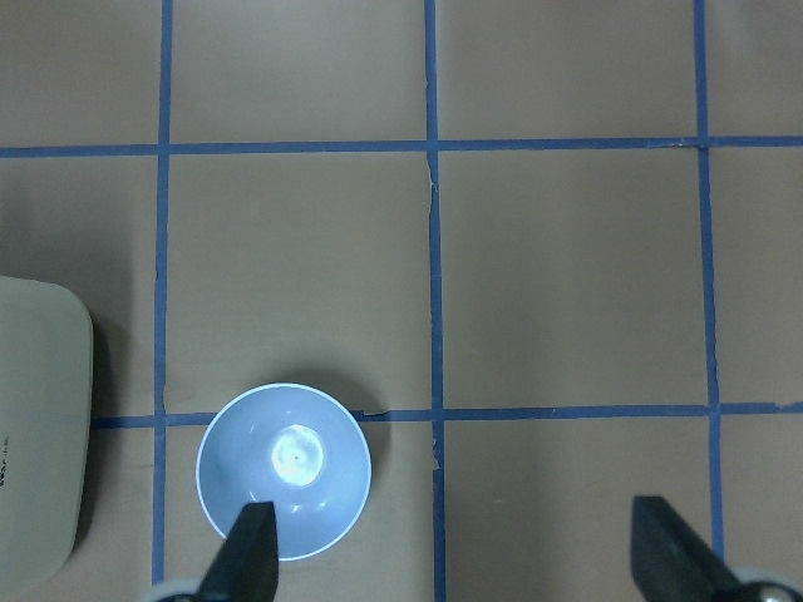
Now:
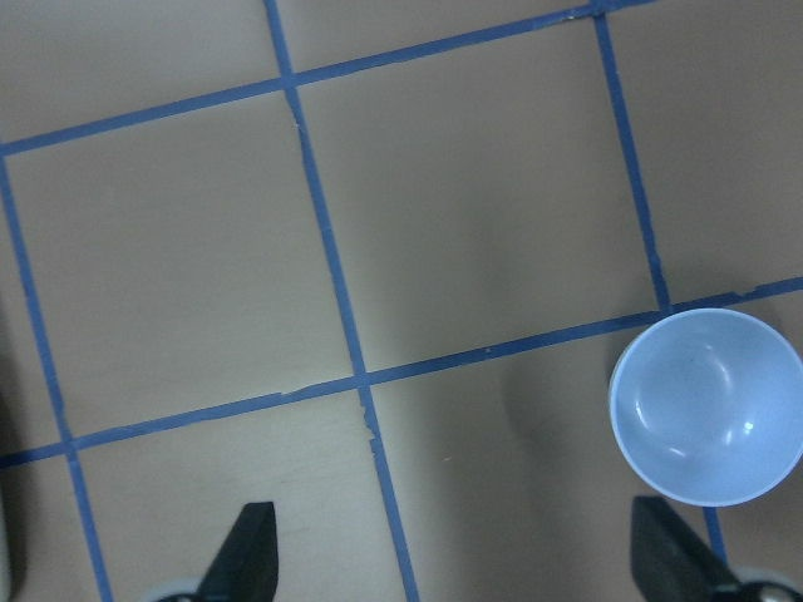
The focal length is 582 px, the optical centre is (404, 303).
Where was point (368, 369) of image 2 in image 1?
[445, 406]
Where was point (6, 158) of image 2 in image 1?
[170, 156]
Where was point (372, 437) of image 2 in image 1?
[436, 467]
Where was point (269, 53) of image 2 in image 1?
[417, 117]
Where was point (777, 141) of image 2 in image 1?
out of view
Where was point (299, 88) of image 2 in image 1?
[440, 153]
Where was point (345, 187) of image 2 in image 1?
[458, 244]
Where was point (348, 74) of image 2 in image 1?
[480, 149]
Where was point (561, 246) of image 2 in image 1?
[634, 334]
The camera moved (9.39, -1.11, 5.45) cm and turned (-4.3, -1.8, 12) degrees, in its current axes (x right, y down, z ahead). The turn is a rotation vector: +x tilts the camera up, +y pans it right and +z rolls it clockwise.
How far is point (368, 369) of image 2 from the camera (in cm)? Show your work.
In image 1: (445, 406)
Lens distortion: small
With the camera's turn undone = (445, 406) rotated by (4.3, 1.8, -12) degrees = (479, 349)
Disparity in x = 479 − 368 = 111 px
Pixels from centre = 479 − 404 = 75 px
Depth = (focal length × move right − pixels from centre × move ahead) ÷ disparity = (582 × 9.39 − 75 × 5.45) ÷ 111 = (5464.98 − 408.75) ÷ 111 = 5056.23 ÷ 111 = 45.6 cm
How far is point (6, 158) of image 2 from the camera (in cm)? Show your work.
In image 1: (170, 156)
Lens distortion: small
With the camera's turn undone = (170, 156) rotated by (4.3, 1.8, -12) degrees = (157, 162)
Disparity in x = 157 − 6 = 151 px
Pixels from centre = 157 − 404 = -247 px
Depth = (focal length × move right − pixels from centre × move ahead) ÷ disparity = (582 × 9.39 − (-247) × 5.45) ÷ 151 = (5464.98 − (-1346.15)) ÷ 151 = 6811.13 ÷ 151 = 45.1 cm
